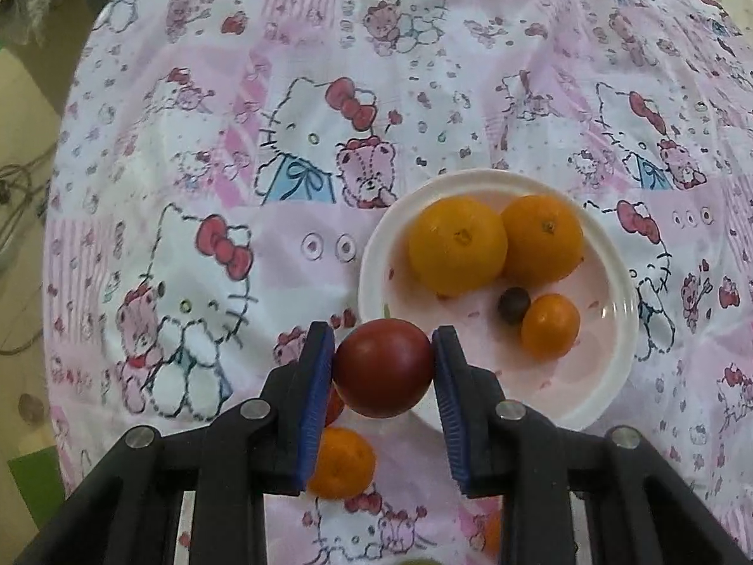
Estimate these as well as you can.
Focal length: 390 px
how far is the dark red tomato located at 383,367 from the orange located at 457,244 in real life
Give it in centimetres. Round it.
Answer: 13cm
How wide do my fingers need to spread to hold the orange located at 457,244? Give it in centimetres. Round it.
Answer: 6cm
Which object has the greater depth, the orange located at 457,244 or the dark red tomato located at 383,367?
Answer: the orange
